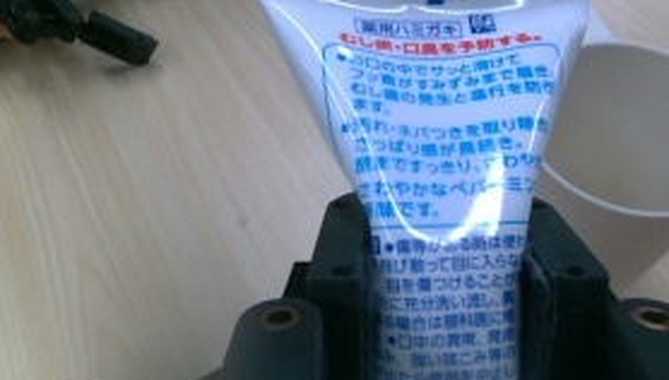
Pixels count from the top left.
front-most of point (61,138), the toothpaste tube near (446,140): the toothpaste tube near (446,140)
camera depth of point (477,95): 8.6 cm
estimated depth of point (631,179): 21.7 cm
